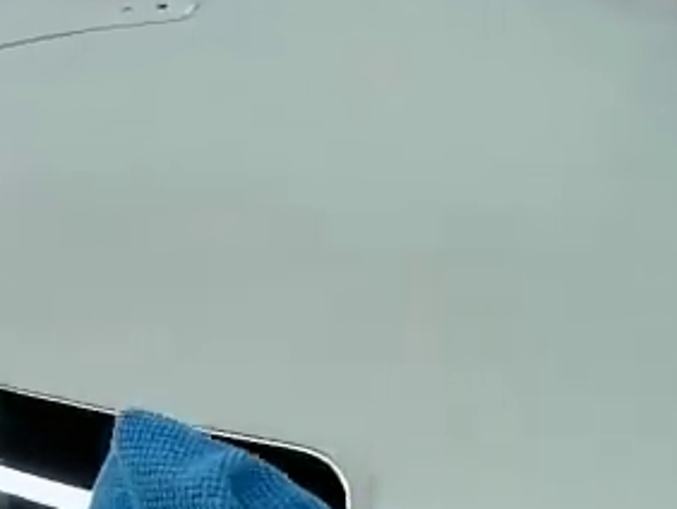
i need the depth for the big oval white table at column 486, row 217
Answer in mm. 221
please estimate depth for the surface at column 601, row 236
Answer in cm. 22.4
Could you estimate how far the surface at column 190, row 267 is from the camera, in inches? 7.5
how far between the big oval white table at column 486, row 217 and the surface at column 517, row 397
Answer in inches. 3.4
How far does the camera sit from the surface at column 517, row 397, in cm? 16.4
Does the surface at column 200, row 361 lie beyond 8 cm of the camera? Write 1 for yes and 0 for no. 1
